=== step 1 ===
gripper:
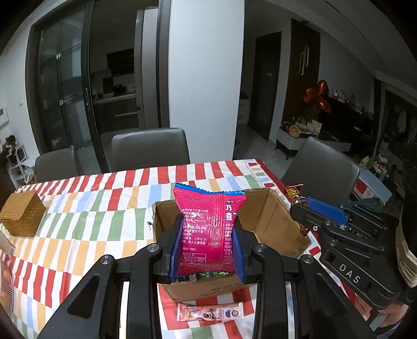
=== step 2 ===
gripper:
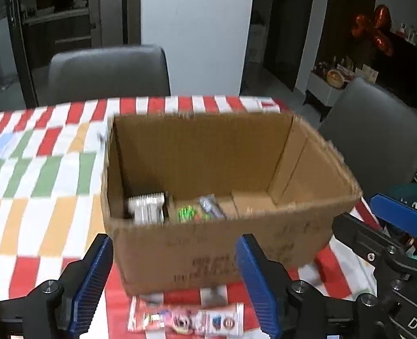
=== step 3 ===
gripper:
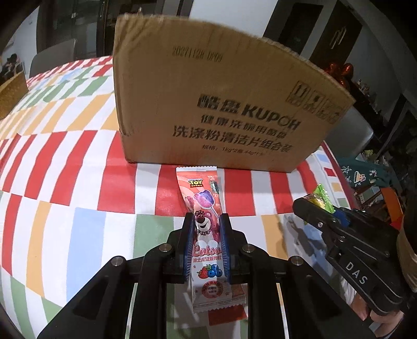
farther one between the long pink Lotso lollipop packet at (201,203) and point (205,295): the long pink Lotso lollipop packet at (201,203)
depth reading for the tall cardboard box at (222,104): 11.7 centimetres
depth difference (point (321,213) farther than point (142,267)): 4.7 centimetres
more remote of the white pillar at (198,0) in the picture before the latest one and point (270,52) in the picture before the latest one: point (270,52) in the picture before the latest one
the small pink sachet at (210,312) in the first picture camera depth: 22.4 centimetres
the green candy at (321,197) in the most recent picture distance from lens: 12.2 centimetres
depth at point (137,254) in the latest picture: 12.3 centimetres
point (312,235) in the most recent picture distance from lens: 17.7 centimetres
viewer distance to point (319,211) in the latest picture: 11.4 centimetres
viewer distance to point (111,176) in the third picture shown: 15.7 centimetres
